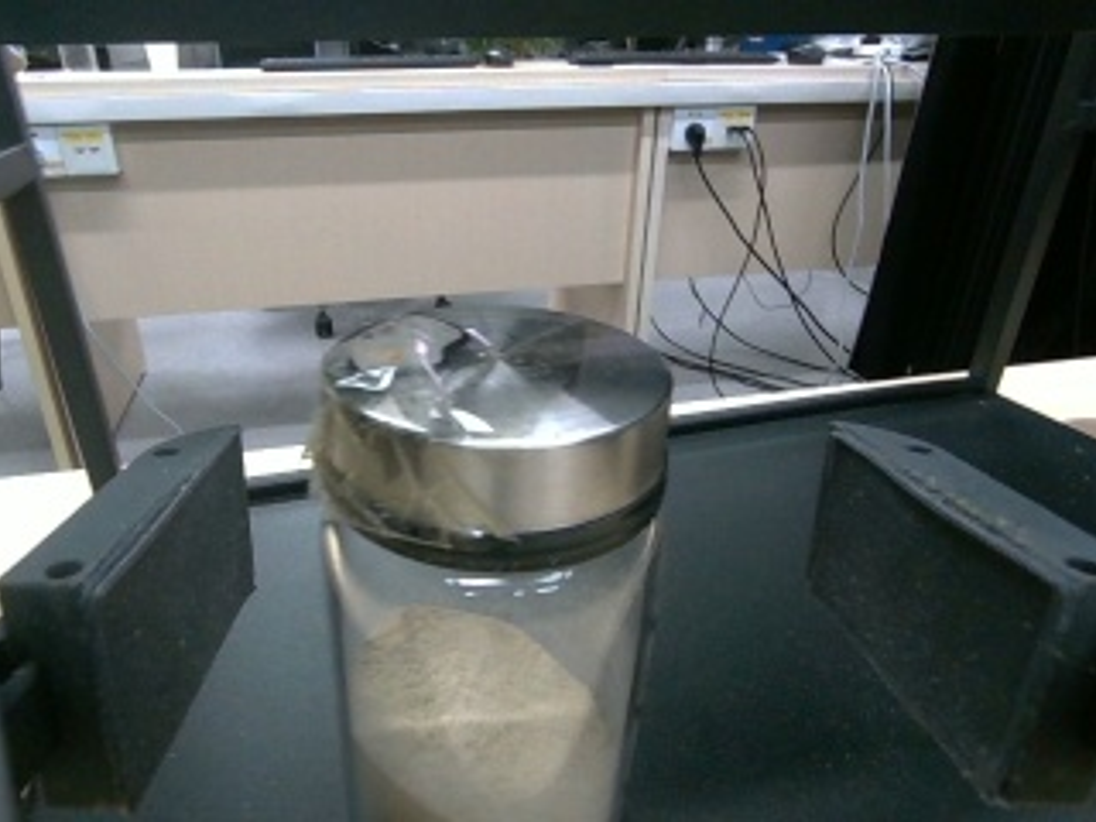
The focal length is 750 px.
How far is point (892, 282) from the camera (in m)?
1.284
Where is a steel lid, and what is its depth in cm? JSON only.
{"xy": [494, 419], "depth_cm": 9.9}
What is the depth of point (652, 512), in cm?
11.3
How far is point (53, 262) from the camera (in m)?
0.221
